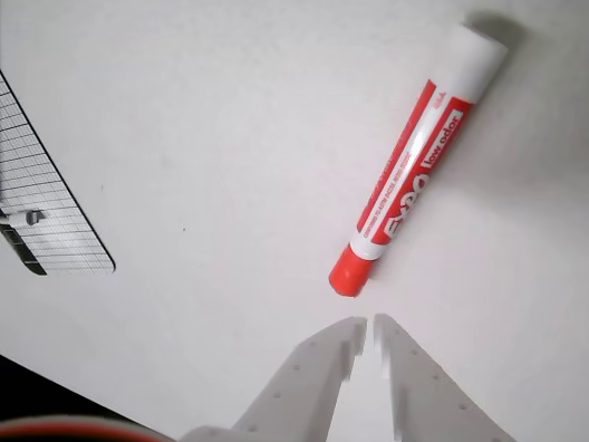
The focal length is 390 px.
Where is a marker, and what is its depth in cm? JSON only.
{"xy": [412, 167], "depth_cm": 12.3}
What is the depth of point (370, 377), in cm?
21.7
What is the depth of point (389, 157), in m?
0.129
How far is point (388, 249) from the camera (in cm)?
16.3
